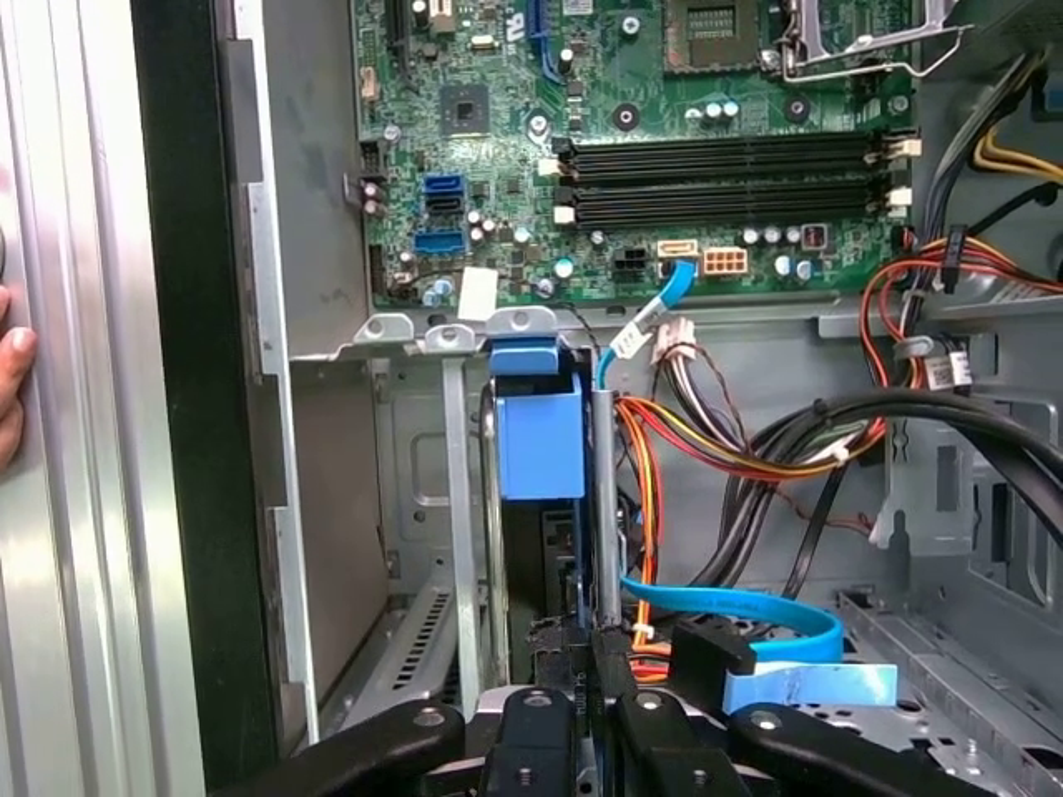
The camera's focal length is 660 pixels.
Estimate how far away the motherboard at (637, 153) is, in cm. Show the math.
Real span ≈ 23.7 cm
Edge pixels: (361, 153), (917, 153)
Apparent span = 917 - 361 = 556 px
Distance = focal length * real span / apparent span = 660 * 23.7 / 556 = 28.1 cm
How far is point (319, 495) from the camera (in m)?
0.24
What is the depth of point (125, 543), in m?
0.34
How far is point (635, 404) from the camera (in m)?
0.28
